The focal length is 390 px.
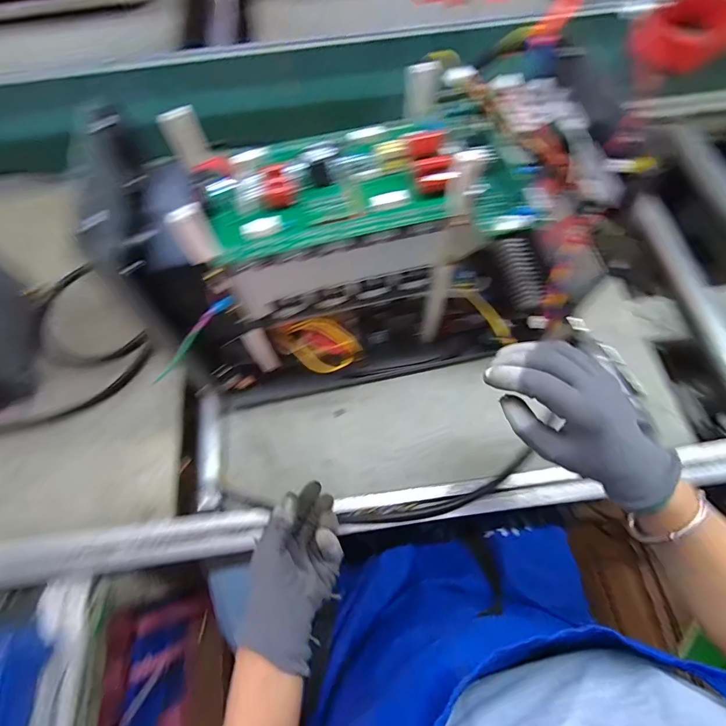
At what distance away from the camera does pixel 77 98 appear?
81.2 cm

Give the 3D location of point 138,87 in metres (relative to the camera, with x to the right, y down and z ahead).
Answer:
(-0.494, -0.607, 0.850)

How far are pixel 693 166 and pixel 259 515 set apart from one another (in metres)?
0.93

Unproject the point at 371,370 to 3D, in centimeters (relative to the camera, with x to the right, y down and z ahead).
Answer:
(1.2, 1.0, 54.9)

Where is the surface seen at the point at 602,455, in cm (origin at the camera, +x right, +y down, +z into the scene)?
(18.4, 7.1, 29.5)

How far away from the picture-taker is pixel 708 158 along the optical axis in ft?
2.27

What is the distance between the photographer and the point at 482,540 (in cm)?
52.9

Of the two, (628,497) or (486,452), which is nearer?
(628,497)

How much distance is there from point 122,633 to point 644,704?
26.37 inches

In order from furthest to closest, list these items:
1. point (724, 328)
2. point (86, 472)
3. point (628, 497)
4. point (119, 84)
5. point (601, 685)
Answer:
point (119, 84)
point (724, 328)
point (86, 472)
point (628, 497)
point (601, 685)

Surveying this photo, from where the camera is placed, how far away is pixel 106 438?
52.6 centimetres

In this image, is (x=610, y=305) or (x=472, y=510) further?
(x=610, y=305)

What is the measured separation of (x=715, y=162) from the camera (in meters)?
0.69

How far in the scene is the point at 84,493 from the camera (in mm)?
502

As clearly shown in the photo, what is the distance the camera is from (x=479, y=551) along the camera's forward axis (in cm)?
51.5

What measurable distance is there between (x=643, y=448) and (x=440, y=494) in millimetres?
245

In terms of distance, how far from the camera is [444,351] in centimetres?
55.0

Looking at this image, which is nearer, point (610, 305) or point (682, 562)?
point (682, 562)

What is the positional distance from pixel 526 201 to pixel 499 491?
338mm

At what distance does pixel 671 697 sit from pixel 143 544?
1.640 feet

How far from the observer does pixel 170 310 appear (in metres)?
0.36

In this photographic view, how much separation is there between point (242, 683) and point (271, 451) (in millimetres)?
237

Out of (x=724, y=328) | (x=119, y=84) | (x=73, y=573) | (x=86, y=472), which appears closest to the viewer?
(x=73, y=573)
